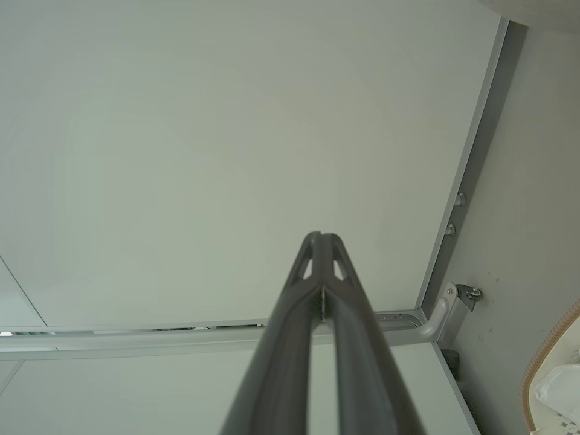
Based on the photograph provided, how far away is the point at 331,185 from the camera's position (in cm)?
71.2

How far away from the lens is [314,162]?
0.68 m

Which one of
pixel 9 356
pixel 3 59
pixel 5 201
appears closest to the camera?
pixel 3 59

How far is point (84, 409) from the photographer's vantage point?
695mm

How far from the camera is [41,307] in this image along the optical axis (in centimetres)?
88.0

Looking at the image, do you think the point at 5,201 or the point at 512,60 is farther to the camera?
the point at 5,201

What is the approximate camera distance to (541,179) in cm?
53.3

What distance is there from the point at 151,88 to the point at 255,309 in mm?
652

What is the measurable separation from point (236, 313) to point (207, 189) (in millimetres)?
429

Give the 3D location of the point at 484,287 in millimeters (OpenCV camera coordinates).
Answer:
(491, 176, 707)

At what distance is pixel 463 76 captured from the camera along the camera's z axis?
58.0 cm

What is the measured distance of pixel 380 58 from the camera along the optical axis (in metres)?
0.57

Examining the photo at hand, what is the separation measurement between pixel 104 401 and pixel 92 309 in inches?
11.02

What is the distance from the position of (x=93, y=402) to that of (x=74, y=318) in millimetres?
300

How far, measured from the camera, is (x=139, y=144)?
0.65 meters

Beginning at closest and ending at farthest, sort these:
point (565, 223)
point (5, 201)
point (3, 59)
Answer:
1. point (565, 223)
2. point (3, 59)
3. point (5, 201)

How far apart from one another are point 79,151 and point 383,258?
783 mm

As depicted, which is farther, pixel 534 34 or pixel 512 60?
pixel 512 60

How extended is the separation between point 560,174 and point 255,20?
621 mm

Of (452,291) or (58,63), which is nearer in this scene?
(58,63)

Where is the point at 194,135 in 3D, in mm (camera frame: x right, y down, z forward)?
(-200, -174, 644)

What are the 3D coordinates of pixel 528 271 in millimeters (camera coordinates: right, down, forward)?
(491, 112, 567)

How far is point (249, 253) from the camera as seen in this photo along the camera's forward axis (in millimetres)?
811
